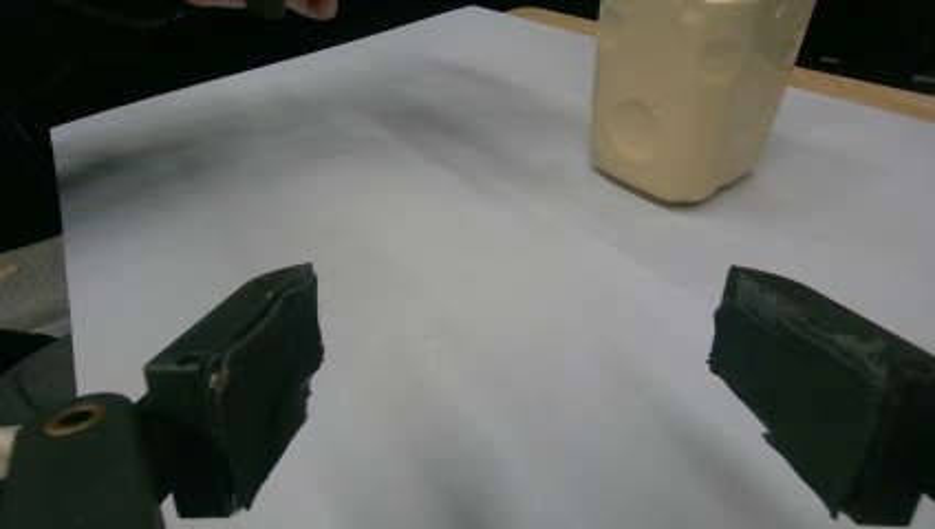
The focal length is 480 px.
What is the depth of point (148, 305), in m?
0.254
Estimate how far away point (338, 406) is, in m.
0.196
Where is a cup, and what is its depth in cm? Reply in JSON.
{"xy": [691, 93], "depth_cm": 22.5}
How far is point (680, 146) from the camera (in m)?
0.244
